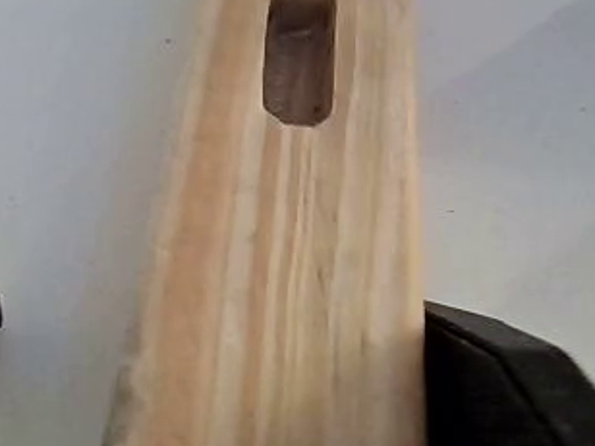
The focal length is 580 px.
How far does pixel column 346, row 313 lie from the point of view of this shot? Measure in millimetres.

Approximately 80 mm.

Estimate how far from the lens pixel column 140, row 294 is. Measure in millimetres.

Approximately 76 mm.

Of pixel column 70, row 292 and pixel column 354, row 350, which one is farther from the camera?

Pixel column 70, row 292.

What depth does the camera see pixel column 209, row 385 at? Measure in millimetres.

Approximately 72 mm.

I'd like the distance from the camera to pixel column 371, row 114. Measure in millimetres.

Approximately 97 mm.

